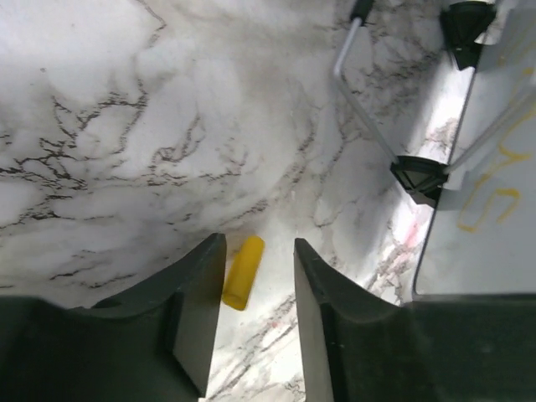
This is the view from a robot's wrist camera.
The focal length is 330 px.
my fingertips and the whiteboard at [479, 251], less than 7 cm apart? no
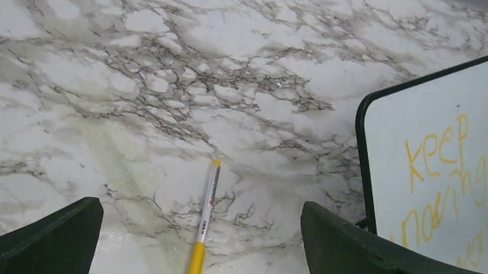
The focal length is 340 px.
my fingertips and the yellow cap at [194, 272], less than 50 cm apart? yes
